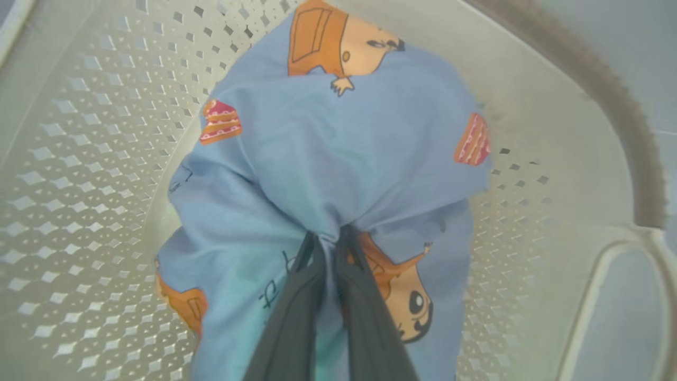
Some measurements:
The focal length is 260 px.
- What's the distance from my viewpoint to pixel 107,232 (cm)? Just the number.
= 16.0
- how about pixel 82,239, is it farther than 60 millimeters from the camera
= Yep
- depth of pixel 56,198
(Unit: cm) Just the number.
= 12.8
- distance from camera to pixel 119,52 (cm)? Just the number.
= 13.1
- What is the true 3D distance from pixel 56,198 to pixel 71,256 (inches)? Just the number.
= 1.4
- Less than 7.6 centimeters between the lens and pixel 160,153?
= Nope
